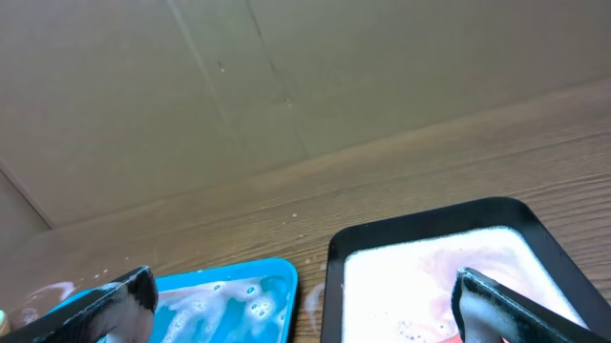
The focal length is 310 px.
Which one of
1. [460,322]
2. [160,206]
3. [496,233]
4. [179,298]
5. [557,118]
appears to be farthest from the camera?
[160,206]

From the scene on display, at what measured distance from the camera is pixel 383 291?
0.969 ft

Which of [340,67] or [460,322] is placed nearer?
[460,322]

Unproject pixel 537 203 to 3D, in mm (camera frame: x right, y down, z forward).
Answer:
(252, 36, 328)

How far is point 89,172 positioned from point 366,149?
2.302 ft

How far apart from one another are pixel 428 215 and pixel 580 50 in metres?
0.44

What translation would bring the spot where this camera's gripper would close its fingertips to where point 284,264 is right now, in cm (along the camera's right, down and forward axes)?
(-2.2, 7.7, 27.2)

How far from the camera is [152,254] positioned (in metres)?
0.54

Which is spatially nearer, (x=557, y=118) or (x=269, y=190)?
(x=557, y=118)

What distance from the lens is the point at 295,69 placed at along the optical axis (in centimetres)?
58.6

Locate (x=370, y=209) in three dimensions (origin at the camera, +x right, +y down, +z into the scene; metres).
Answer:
(0.094, 0.054, 0.428)

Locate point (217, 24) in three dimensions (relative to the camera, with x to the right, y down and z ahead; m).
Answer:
(-0.159, -0.272, 0.573)

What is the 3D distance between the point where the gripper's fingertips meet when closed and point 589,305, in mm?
224

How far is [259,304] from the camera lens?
0.34 m

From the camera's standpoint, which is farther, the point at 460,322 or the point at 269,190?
the point at 269,190

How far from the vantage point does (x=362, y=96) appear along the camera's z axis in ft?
1.93

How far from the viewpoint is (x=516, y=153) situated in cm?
41.6

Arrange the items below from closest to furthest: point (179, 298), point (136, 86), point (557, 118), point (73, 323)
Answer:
point (73, 323) → point (179, 298) → point (557, 118) → point (136, 86)

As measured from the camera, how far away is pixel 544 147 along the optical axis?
1.332 feet

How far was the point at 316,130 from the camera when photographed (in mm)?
633

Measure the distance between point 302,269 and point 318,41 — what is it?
1.305 ft

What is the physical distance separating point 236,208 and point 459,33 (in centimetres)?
49.4

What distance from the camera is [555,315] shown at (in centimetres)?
6.4

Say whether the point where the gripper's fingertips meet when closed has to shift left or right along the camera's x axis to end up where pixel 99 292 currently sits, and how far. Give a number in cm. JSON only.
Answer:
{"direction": "left", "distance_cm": 4.8}

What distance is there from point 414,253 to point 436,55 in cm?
37.6

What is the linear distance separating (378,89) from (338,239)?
0.34 meters

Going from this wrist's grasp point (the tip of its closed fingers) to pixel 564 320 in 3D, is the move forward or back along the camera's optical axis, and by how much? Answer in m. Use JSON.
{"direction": "back", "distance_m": 0.033}
